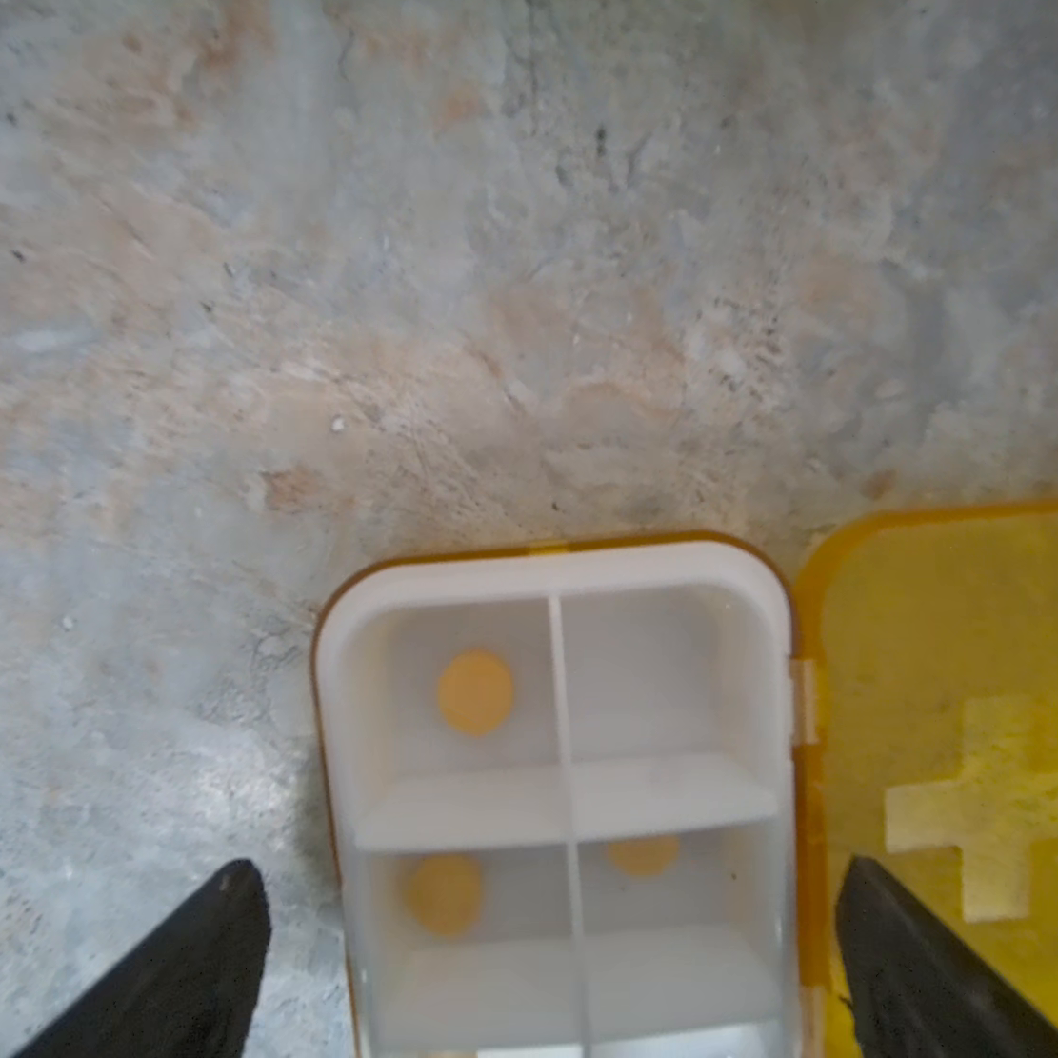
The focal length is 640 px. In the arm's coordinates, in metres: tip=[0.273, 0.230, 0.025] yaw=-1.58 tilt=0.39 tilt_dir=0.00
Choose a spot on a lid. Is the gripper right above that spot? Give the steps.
Lid: pixel (1048, 655)
Going straight down, the gripper lands at: (545, 859)
Error right in the image: about 0.084 m
Error up in the image: about 0.031 m
Image right, in the arm's axes = (cos(yaw), sin(yaw)) = (cos(-1.58), sin(-1.58)) = (-0.009, -1.000)
Image up, in the arm's axes = (-sin(yaw), cos(yaw)) = (1.000, -0.009)
Move = error right * image right + error up * image up = 0.084 * (-0.009, -1.000) + 0.031 * (1.000, -0.009) = (0.030, -0.084) m
Target = tip + move = (0.273, 0.230) + (0.030, -0.084) = (0.303, 0.146) m
Length of the move = sqrt(0.030^2 + (-0.084)^2) = 0.089 m
Lined up (within 0.02 m)? 0.089 >= 0.02, so no
